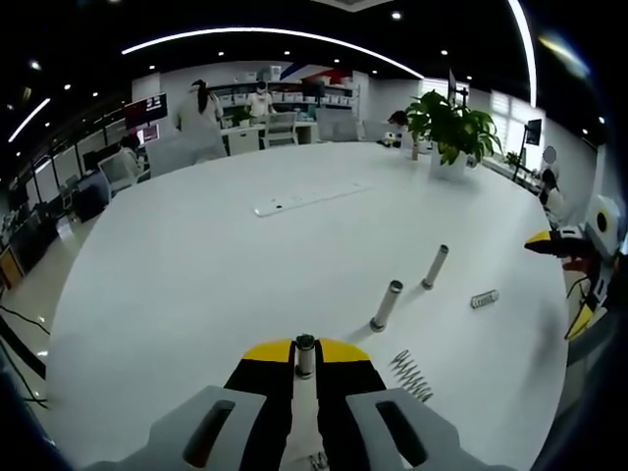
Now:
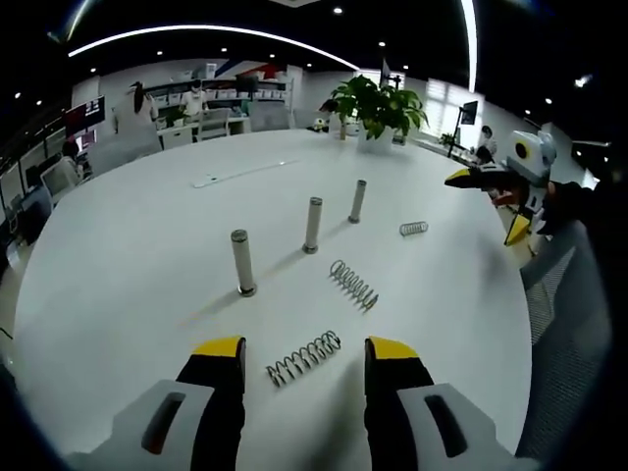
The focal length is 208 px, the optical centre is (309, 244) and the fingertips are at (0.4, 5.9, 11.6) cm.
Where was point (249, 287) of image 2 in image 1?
[307, 371]
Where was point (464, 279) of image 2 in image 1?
[517, 364]
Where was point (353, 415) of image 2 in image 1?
out of view
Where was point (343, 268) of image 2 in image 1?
[408, 359]
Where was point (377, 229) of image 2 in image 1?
[448, 298]
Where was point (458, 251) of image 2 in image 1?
[518, 325]
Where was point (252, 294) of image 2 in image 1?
[310, 377]
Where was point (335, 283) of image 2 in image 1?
[396, 371]
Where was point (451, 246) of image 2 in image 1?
[513, 319]
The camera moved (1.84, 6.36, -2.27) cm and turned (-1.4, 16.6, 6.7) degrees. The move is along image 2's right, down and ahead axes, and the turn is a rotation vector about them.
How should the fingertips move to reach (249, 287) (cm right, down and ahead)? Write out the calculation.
In image 1: (307, 371)
Lens distortion: too large to triangulate
Estimated depth ≈ 16.3 cm
Right of the camera ≈ -4.9 cm
Down from the camera ≈ 3.6 cm
From the fingertips = (right, down, depth) - fingertips = (-4.9, 3.6, 16.3) - (0.4, 5.9, 11.6) = (-5.3, -2.3, 4.7) cm
Between the fingers? no
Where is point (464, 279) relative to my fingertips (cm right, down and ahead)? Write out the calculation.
In image 1: (517, 364)
Lens distortion: too large to triangulate
Estimated depth ≈ 20.0 cm
Right of the camera ≈ 18.9 cm
Down from the camera ≈ 4.2 cm
From the fingertips = (right, down, depth) - fingertips = (18.9, 4.2, 20.0) - (0.4, 5.9, 11.6) = (18.5, -1.7, 8.4) cm
Between the fingers? no
